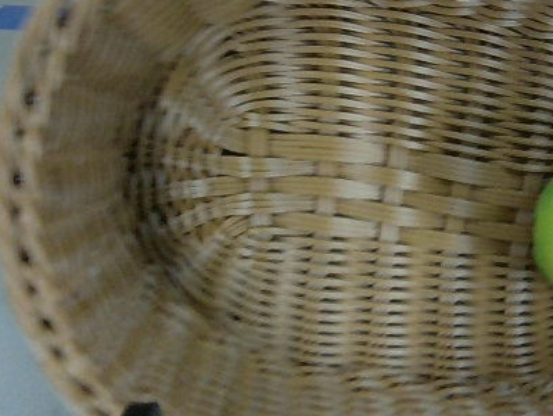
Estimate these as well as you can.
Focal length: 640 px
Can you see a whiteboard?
No.
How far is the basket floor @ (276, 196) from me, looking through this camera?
11.1 inches.
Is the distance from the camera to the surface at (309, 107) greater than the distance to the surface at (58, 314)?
Yes.
